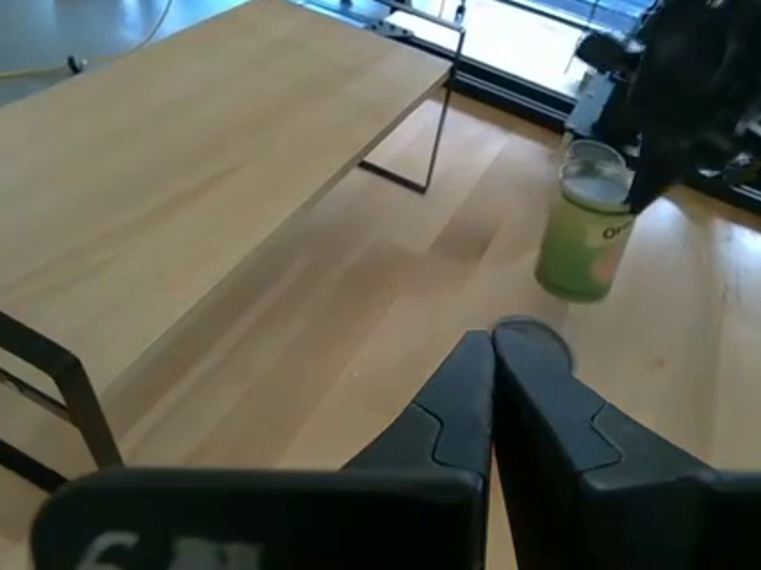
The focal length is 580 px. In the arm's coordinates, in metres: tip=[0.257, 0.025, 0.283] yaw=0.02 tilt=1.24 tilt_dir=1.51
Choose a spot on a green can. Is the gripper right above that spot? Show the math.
Green can: pixel (590, 219)
Spot straight below the gripper: below the picture
Offset right in the picture: about 0.158 m
Offset up in the picture: about 0.301 m
Picture right, in the arm's axes = (cos(yaw), sin(yaw)) = (cos(0.02), sin(0.02)) = (1.000, 0.020)
Picture up, in the arm's axes = (-sin(yaw), cos(yaw)) = (-0.020, 1.000)
Move = offset right * picture right + offset up * picture up = 0.158 * (1.000, 0.020) + 0.301 * (-0.020, 1.000) = (0.152, 0.304) m
Target = tip + move = (0.257, 0.025) + (0.152, 0.304) = (0.409, 0.329) m
Distance to move = sqrt(0.152^2 + 0.304^2) = 0.340 m
Lined up (within 0.02 m)? 0.340 >= 0.02, so no
